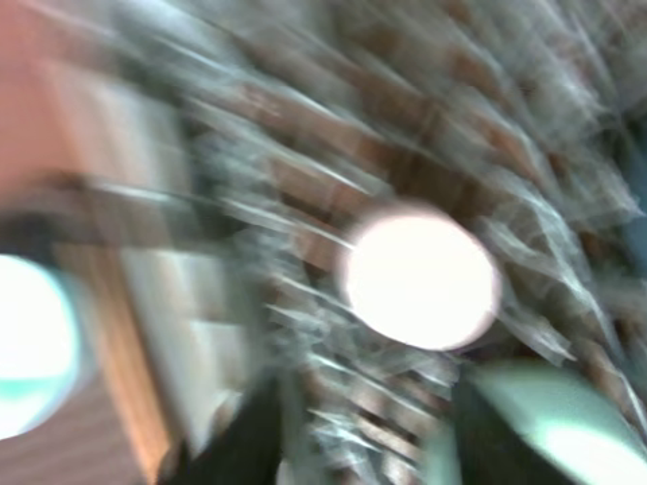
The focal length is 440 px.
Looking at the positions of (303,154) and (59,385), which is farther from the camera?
(59,385)

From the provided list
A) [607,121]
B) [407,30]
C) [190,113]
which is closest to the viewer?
[607,121]

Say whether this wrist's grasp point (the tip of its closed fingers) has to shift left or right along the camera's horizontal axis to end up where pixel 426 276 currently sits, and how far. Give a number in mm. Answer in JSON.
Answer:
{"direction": "right", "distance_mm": 36}

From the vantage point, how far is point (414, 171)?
0.280m

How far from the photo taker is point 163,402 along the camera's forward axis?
315mm

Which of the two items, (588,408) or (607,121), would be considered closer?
(588,408)

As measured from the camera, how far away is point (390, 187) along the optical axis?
28.3 centimetres

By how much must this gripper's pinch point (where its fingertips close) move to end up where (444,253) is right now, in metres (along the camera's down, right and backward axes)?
(-0.030, 0.043, -0.085)

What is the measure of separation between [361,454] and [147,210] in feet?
0.648

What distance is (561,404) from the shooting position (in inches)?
7.68

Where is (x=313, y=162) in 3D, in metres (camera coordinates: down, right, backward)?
(-0.053, -0.006, -0.291)

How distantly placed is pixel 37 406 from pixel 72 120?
19.9 cm

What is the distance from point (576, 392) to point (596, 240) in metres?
0.098

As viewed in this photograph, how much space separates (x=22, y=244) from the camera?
333 mm

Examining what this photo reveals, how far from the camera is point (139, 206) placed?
0.231 m

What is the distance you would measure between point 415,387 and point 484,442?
228 millimetres

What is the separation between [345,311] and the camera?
0.279 metres

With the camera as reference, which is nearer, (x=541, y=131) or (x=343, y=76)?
(x=541, y=131)

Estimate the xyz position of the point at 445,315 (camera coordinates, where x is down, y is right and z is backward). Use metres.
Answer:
(0.031, 0.051, -0.180)

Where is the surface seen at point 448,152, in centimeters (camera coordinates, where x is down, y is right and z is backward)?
(-5.7, 8.0, -27.4)

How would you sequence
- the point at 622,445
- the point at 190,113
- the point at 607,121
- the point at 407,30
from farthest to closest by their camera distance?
the point at 190,113 → the point at 407,30 → the point at 607,121 → the point at 622,445

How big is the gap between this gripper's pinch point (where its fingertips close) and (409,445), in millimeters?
211

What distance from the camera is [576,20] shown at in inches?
9.87

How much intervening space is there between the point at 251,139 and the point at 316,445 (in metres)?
0.204

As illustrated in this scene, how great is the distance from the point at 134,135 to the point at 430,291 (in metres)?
0.185

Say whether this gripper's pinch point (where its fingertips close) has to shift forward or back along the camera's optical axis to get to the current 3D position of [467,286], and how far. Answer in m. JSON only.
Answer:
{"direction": "forward", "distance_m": 0.084}

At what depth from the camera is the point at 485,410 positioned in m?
0.069
